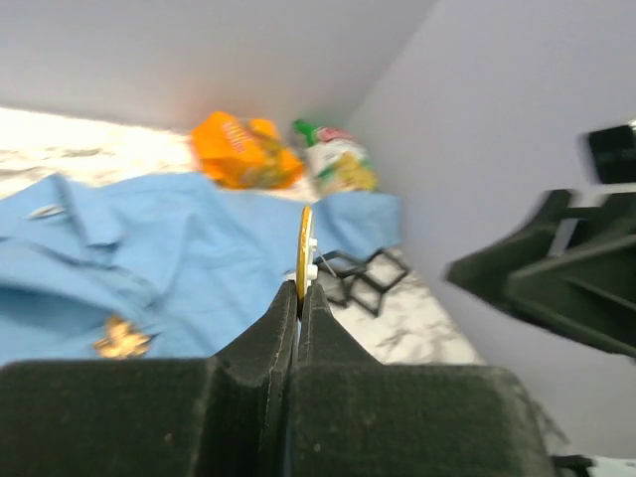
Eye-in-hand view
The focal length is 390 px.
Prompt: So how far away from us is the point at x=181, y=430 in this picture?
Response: The point at x=181, y=430 sits 0.031 meters from the camera.

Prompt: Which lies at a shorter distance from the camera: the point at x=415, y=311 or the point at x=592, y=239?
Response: From the camera's viewpoint, the closer of the point at x=415, y=311 and the point at x=592, y=239 is the point at x=592, y=239.

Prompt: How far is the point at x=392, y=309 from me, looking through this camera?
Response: The distance between the lens and the point at x=392, y=309 is 0.713 meters.

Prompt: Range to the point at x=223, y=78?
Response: The camera is separated from the point at x=223, y=78 by 0.675 meters.

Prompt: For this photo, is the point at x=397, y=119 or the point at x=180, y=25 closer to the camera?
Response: Between the point at x=397, y=119 and the point at x=180, y=25, the one more in the foreground is the point at x=180, y=25.

